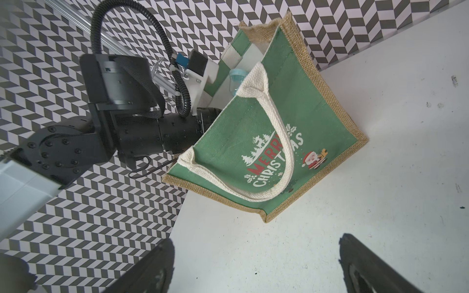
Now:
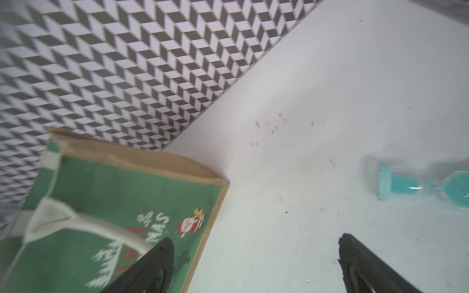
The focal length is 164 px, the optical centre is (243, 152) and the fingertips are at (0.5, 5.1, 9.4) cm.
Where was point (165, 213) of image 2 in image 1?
[302, 136]
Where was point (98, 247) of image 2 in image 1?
[258, 132]
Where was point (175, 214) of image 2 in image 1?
[308, 142]
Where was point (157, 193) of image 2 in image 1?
[308, 111]
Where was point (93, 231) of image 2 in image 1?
[268, 114]
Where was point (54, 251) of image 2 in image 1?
[240, 114]
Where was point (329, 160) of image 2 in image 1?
out of view
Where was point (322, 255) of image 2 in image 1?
out of view
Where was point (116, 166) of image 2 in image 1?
[299, 63]
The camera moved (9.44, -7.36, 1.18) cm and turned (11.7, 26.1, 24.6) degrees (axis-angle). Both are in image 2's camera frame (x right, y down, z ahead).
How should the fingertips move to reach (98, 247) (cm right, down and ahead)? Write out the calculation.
Same point in image 1: (258, 132)
Lens distortion: small
Without the rotation = (258, 132) rotated by (-11.7, -26.1, -24.6) degrees = (180, 177)
Shift in x = 180 - 98 = 82 px
Pixels from centre = 180 - 243 = -63 px
Depth = (focal length · move right - pixels from centre · move ahead) / shift = (164 · 9.44 - (-63) · 1.18) / 82 = (1548.16 - (-74.34)) / 82 = 1622.5 / 82 = 19.8 cm
Right of the camera ≈ -17.7 cm
Down from the camera ≈ 10.8 cm
From the fingertips = (right, down, depth) - fingertips = (-17.7, 10.8, 19.8) - (0.5, 5.1, 9.4) = (-18.2, 5.7, 10.4) cm
Is that point where the fingertips would close? no
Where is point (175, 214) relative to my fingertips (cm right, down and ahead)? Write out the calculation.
Same point in image 1: (308, 142)
Lens distortion: small
Without the rotation = (308, 142) rotated by (-11.7, -26.1, -24.6) degrees = (230, 166)
Shift in x = 230 - 175 = 55 px
Pixels from centre = 230 - 243 = -13 px
Depth = (focal length · move right - pixels from centre · move ahead) / shift = (164 · 9.44 - (-13) · 1.18) / 55 = (1548.16 - (-15.34)) / 55 = 1563.5 / 55 = 28.4 cm
Right of the camera ≈ -11.8 cm
Down from the camera ≈ 10.2 cm
From the fingertips = (right, down, depth) - fingertips = (-11.8, 10.2, 28.4) - (0.5, 5.1, 9.4) = (-12.3, 5.1, 19.0) cm
Is that point where the fingertips would close? no
